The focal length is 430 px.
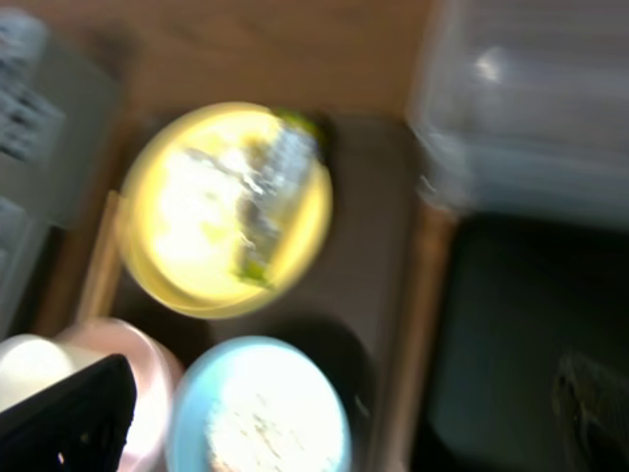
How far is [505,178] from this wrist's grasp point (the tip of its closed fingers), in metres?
0.226

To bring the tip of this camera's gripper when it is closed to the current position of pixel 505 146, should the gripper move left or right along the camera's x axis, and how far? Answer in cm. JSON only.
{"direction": "right", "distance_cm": 10.4}

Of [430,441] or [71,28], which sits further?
[71,28]

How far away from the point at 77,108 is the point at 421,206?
0.340 meters

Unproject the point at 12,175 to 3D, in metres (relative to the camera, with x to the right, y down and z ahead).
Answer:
(-0.255, -0.051, 0.369)

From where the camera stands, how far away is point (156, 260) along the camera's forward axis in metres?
0.377

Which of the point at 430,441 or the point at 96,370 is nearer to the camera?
the point at 96,370

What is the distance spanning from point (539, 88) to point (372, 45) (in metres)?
0.155

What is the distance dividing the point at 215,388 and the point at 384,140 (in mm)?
243

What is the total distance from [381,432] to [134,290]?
0.242m

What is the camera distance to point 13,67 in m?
0.377

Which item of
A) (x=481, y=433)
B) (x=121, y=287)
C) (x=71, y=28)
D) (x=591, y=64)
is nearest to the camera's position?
(x=481, y=433)

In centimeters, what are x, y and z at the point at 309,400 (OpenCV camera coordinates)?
(-0.3, 12.1, 31.4)

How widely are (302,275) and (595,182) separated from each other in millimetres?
216

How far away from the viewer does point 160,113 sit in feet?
1.469

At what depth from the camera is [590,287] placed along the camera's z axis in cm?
28.3

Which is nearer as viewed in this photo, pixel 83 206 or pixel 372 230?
pixel 372 230

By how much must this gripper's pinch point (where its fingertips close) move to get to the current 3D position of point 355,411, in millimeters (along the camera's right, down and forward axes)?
(25, 91, 209)

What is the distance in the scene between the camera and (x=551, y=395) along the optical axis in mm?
271

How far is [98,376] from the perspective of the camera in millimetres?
86

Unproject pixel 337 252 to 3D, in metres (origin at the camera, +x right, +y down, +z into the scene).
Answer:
(0.019, 0.013, 0.344)

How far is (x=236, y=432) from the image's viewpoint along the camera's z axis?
0.323 m

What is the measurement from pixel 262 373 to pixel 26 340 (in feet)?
0.528

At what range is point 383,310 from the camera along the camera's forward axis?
0.320m

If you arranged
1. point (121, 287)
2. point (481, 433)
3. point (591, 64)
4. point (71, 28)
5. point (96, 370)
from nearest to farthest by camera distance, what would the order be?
point (96, 370)
point (481, 433)
point (591, 64)
point (121, 287)
point (71, 28)

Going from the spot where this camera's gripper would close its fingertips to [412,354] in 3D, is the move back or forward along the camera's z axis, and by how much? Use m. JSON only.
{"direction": "forward", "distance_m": 0.209}

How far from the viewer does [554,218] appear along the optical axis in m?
0.296
